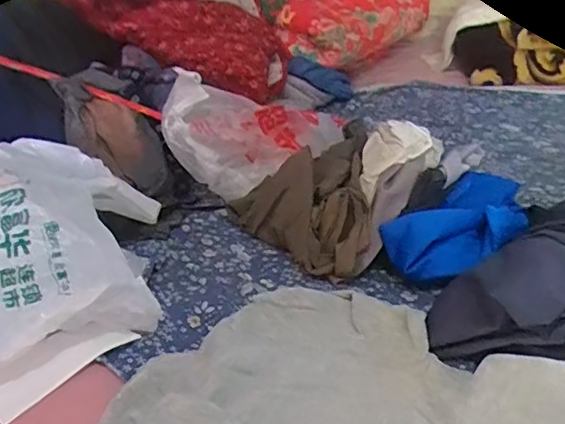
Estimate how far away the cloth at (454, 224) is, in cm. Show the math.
Opposite edges: (391, 265), (519, 184)
Physical size ≈ 18.5 cm
Size in the image = √((519 - 391)² + (265 - 184)²) = 151 px
Focal length ≈ 570 px
Distance = focal length · physical size / size in the image = 570 · 18.5 / 151 = 69.8 cm
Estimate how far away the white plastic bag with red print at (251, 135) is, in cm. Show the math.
Opposite edges: (172, 86), (341, 139)
Physical size ≈ 27.8 cm
Size in the image = √((341 - 172)² + (139 - 86)²) = 177 px
Distance = focal length · physical size / size in the image = 570 · 27.8 / 177 = 89.5 cm
